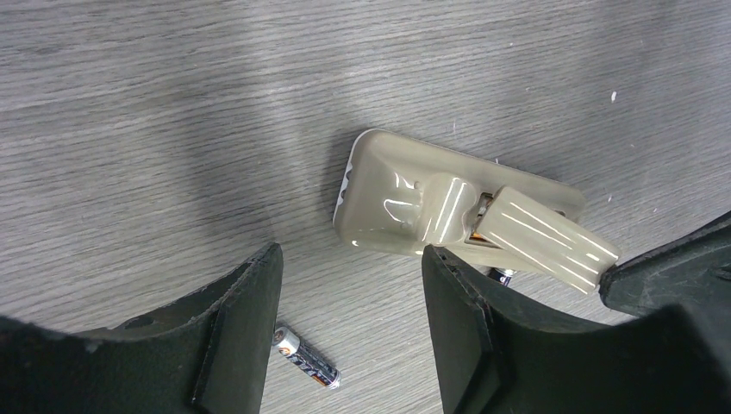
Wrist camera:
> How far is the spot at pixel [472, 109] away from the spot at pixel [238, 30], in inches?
4.1 in
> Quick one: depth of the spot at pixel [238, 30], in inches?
5.0 in
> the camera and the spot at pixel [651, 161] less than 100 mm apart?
No
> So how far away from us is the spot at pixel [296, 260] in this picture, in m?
0.161 m
